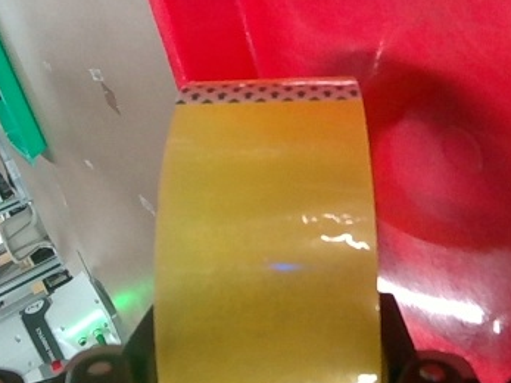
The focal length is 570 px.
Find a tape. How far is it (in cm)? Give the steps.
Position in the image: (268, 346)
Endpoints: (157, 276), (376, 268)
Size in the image = sqrt((376 - 157)^2 + (276 - 268)^2) = 219 px
Physical size: about 4.7 cm
Distance from the camera = focal length * physical size / size in the image = 570 * 4.7 / 219 = 12.2 cm
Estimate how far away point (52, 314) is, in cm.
112.1
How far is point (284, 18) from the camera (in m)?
0.22
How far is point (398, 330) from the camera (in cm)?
13.3
